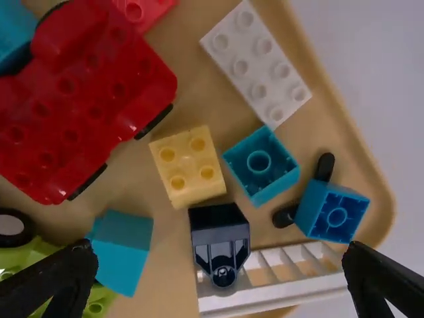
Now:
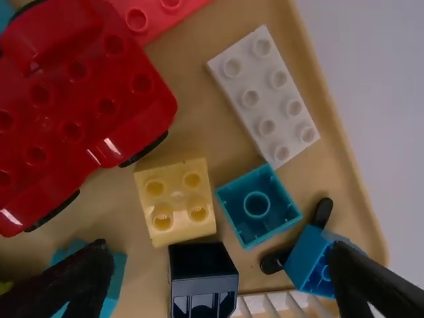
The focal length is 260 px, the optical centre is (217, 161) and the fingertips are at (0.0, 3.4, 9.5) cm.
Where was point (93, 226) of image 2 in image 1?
[122, 196]
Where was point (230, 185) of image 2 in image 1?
[234, 148]
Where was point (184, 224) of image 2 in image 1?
[196, 184]
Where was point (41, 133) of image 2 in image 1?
[71, 118]
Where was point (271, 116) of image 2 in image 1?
[262, 81]
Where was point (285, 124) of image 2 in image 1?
[277, 87]
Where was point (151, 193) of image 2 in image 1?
[165, 160]
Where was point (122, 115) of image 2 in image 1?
[132, 95]
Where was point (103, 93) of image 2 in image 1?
[115, 78]
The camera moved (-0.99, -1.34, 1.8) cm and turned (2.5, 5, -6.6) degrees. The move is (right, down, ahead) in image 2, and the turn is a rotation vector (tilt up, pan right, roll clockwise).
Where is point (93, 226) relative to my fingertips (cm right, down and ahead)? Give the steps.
Same point in image 1: (122, 196)
Lens distortion: small
Without the rotation = (122, 196) rotated by (-2.5, -5, 6.6) degrees = (90, 196)
Parallax in y = 196 - 226 = -30 px
Pixels from centre = 196 - 161 = 35 px
Depth = (focal length * move down - pixels from centre * move ahead) / parallax = (260 * (-1.34) - 35 * 1.8) / (-30) = (-348.4 - 63) / (-30) = -411.4 / (-30) = 13.7 cm
Right of the camera = (x - centre x) * depth / focal length = (93 - 217) * 13.7 / 260 = -6.5 cm
Down from the camera = (y - centre y) * depth / focal length = (226 - 161) * 13.7 / 260 = 3.4 cm
Offset = (right, down, depth) - fingertips = (-6.5, 3.4, 13.7) - (0.0, 3.4, 9.5) = (-6.5, 0.0, 4.2) cm
Is that point where the fingertips would close? no
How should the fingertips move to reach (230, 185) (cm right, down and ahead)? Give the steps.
Same point in image 1: (234, 148)
Lens distortion: small
Without the rotation = (234, 148) rotated by (-2.5, -5, 6.6) degrees = (212, 160)
Parallax in y = 160 - 185 = -25 px
Pixels from centre = 160 - 161 = -1 px
Depth = (focal length * move down - pixels from centre * move ahead) / parallax = (260 * (-1.34) - (-1) * 1.8) / (-25) = (-348.4 - (-1.8)) / (-25) = -346.6 / (-25) = 13.9 cm
Right of the camera = (x - centre x) * depth / focal length = (230 - 217) * 13.9 / 260 = 0.7 cm
Down from the camera = (y - centre y) * depth / focal length = (185 - 161) * 13.9 / 260 = 1.3 cm
Offset = (right, down, depth) - fingertips = (0.7, 1.3, 13.9) - (0.0, 3.4, 9.5) = (0.7, -2.1, 4.4) cm
Is that point where the fingertips would close? no
